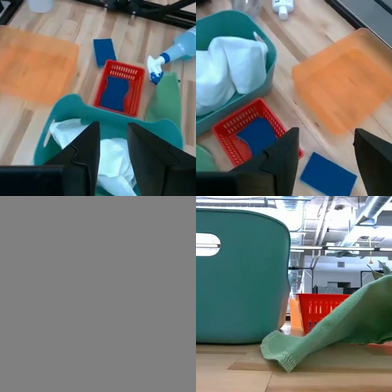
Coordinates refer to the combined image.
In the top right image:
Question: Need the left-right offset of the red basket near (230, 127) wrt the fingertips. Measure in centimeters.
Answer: 17.7 centimeters left to line up with the red basket near (230, 127).

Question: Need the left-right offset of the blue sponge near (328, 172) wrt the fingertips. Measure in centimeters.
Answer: 2.7 centimeters right to line up with the blue sponge near (328, 172).

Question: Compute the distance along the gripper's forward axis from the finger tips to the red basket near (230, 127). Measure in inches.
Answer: I'd say 9.9 inches.

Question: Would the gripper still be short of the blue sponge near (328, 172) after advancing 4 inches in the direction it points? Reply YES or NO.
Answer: YES

